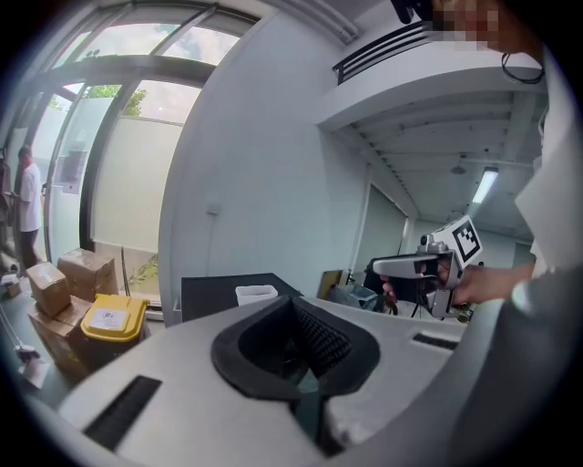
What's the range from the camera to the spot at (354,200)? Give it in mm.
1846
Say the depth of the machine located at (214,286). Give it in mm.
623
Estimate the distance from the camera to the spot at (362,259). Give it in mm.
2481
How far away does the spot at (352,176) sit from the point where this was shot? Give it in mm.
1755
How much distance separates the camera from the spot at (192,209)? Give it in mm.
865
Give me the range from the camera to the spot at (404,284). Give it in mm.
199
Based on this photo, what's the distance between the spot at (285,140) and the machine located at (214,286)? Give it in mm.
1289
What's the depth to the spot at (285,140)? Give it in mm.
1154
